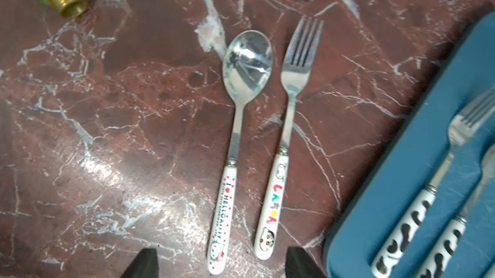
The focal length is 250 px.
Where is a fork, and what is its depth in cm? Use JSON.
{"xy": [300, 54], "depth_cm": 19.9}
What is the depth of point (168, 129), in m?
0.192
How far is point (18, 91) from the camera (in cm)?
17.4
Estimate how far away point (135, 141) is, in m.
0.189
